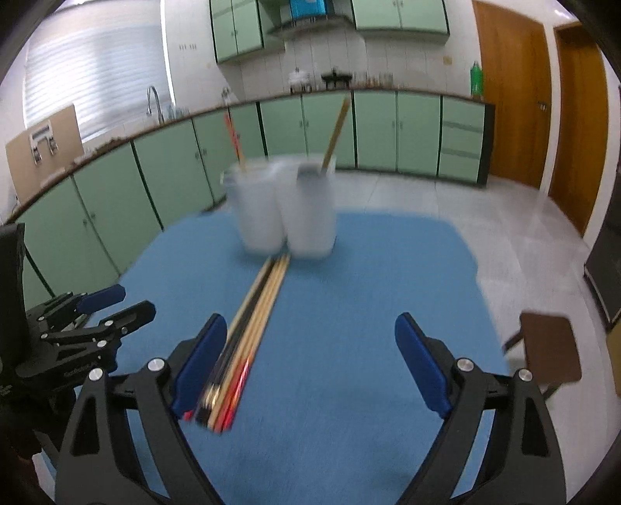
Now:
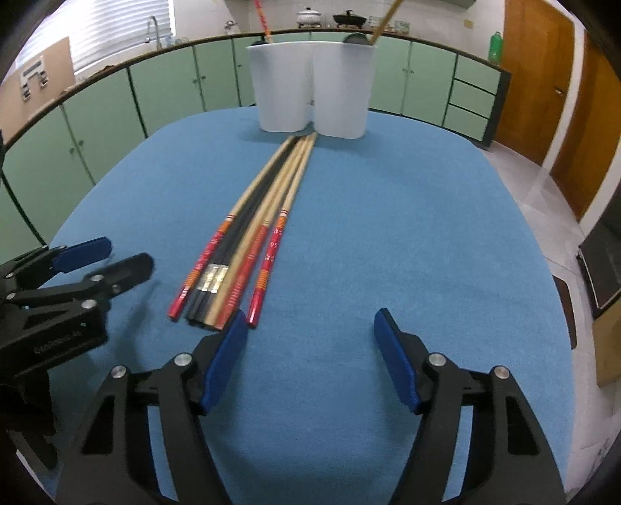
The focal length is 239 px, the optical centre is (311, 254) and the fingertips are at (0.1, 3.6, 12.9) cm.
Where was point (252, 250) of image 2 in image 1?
[235, 378]
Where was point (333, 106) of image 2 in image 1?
[299, 230]
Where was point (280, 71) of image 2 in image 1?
[252, 203]
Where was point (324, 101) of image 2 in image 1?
[292, 227]
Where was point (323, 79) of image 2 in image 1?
[287, 208]
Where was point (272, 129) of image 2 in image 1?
[253, 250]
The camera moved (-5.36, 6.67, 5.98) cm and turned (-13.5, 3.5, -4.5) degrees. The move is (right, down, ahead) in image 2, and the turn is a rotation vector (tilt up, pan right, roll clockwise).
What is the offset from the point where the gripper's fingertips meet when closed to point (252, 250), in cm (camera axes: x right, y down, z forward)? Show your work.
Same point in image 1: (235, 378)
Lens distortion: too large to triangulate
Depth by eye ≈ 15.0 cm
Right of the camera = (x − centre x) × depth / focal length = (252 − 311) × 15.0 / 239 = -3.7 cm
Down from the camera = (y − centre y) × depth / focal length = (250 − 254) × 15.0 / 239 = -0.3 cm
Offset = (right, down, depth) − fingertips = (-3.7, -0.3, 15.0) − (0.1, 3.6, 12.9) = (-3.8, -3.9, 2.1) cm
Between the fingers? no
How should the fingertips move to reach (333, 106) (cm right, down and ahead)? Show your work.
Same point in image 1: (299, 230)
Lens distortion: too large to triangulate
Depth by eye ≈ 23.5 cm
Right of the camera ≈ 2.5 cm
Down from the camera ≈ -16.9 cm
Offset = (right, down, depth) − fingertips = (2.5, -16.9, 23.5) − (0.1, 3.6, 12.9) = (2.4, -20.5, 10.6) cm
Between the fingers? no
